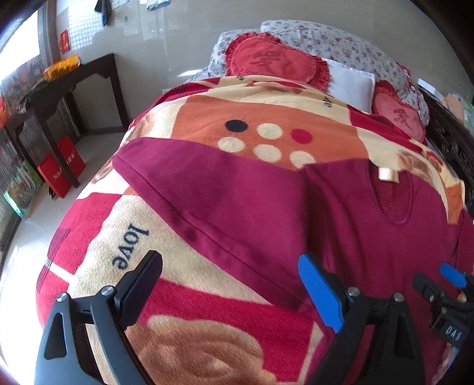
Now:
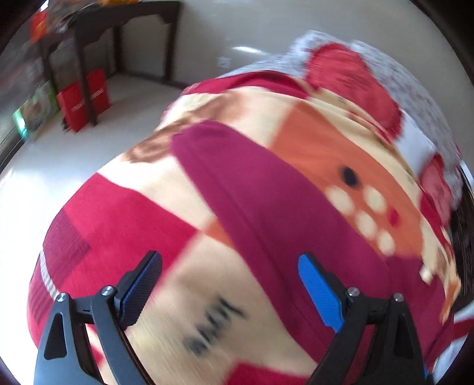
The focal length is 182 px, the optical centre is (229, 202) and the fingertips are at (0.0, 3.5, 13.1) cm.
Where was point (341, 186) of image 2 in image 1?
[230, 135]
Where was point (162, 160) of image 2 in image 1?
[109, 173]
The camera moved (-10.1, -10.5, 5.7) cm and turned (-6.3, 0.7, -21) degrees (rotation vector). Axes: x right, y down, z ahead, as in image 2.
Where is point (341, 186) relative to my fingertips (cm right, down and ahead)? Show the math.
In image 1: (230, 135)
Lens distortion: too large to triangulate
Depth by eye: about 19.6 cm
Right of the camera: about 14.1 cm
Down from the camera: about -2.0 cm
From the fingertips = (right, down, depth) - fingertips = (14.1, -2.0, 19.6) - (0.0, 3.5, 13.1) = (14.1, -5.5, 6.5) cm
Would the fingertips close on that exact spot? no
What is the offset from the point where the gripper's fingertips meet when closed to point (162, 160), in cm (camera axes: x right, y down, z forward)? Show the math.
In image 1: (109, 173)
Lens distortion: too large to triangulate
Depth by eye: about 19.4 cm
Right of the camera: about -7.6 cm
Down from the camera: about -4.8 cm
From the fingertips = (right, down, depth) - fingertips = (-7.6, -4.8, 19.4) - (0.0, 3.5, 13.1) = (-7.6, -8.3, 6.3) cm
Would the fingertips close on that exact spot? no
